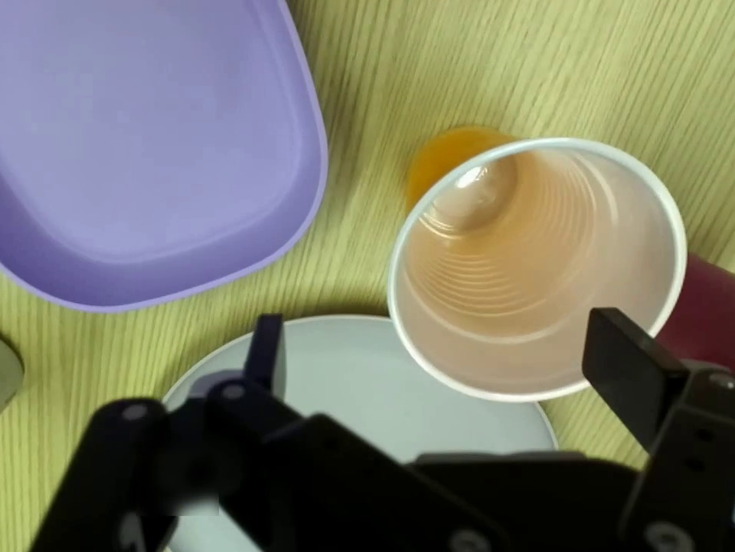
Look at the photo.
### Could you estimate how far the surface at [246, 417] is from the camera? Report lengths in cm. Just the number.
10.6

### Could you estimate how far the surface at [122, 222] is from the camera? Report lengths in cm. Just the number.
29.4

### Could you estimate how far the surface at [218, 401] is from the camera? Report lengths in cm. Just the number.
11.1

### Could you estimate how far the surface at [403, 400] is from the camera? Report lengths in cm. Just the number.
34.0

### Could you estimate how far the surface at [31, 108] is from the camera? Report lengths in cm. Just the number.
26.9

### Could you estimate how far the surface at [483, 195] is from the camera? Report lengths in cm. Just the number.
29.3

